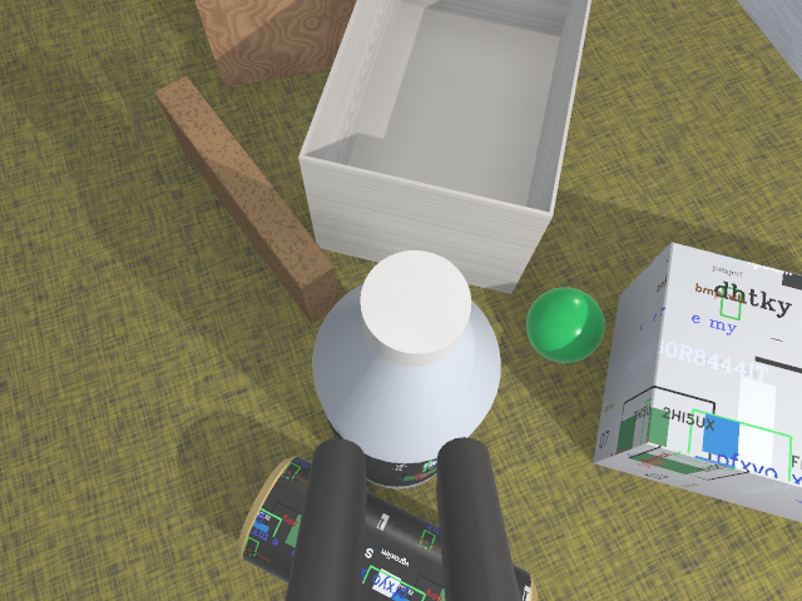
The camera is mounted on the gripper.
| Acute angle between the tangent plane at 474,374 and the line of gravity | 28 degrees |
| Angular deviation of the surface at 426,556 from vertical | 64 degrees |
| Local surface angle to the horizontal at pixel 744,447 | 0 degrees |
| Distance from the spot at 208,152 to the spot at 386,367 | 8.4 inches |
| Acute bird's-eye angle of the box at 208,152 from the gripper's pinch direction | 54 degrees |
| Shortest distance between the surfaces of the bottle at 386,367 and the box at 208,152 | 1.7 inches |
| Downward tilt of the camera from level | 68 degrees |
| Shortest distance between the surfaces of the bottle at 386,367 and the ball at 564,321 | 2.1 inches |
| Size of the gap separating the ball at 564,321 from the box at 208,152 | 4.2 inches |
